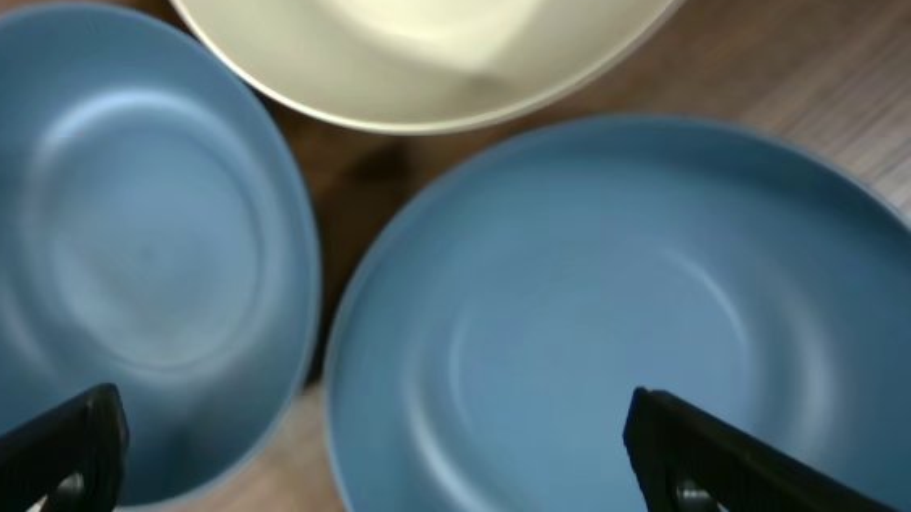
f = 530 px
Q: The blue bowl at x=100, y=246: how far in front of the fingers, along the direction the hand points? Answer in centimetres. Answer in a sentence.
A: Measured along the approach axis, the fingertips are short of the blue bowl at x=100, y=246 by 15.3 cm.
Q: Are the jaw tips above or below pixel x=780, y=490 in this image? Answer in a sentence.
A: In the image, the jaw tips are above pixel x=780, y=490.
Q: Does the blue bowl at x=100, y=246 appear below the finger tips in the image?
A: No.
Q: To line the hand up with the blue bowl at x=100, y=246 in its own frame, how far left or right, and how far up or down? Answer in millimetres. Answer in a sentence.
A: In the gripper's own frame, pointing the fingers straight at the blue bowl at x=100, y=246 calls for a shift of 142 mm to the left and 47 mm down.
